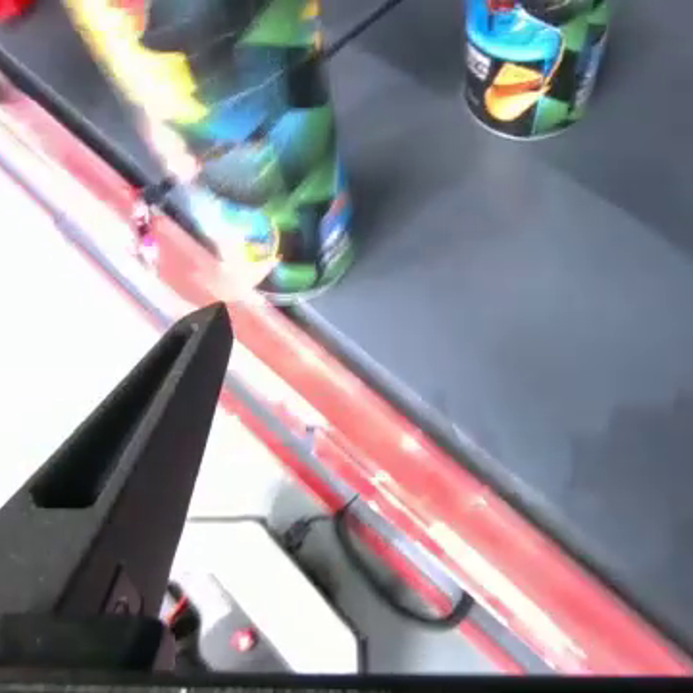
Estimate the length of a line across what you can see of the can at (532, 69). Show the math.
Actual size ≈ 6.1 cm
Endpoints: (466, 69), (597, 69)
Size in pixels = 597 - 466 = 131 px
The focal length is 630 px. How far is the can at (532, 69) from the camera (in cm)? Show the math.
Distance from the camera = focal length · actual size / size in pixels = 630 · 6.1 / 131 = 29.3 cm
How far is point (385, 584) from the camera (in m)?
1.086
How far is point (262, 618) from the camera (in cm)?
91.9
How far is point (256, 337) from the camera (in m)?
0.290
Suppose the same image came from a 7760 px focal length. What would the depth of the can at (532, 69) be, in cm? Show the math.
Distance from the camera = focal length · actual size / size in pixels = 7760 · 6.1 / 131 = 361.3 cm
